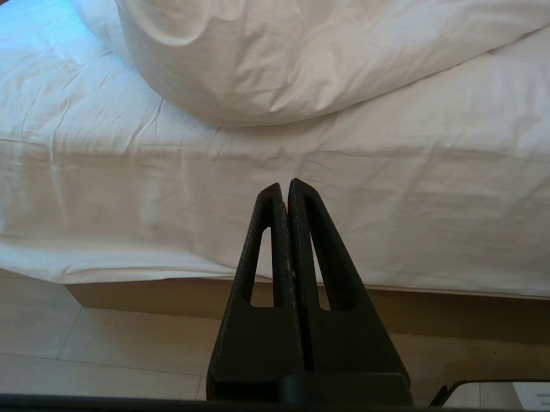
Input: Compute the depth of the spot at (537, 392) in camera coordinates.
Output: The depth is 56.2cm.
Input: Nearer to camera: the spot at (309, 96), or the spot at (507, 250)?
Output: The spot at (309, 96) sits closer.
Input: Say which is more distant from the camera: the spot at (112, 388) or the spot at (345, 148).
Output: The spot at (112, 388) is deeper.
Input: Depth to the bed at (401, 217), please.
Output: The camera is 45.2cm from the bed at (401, 217).
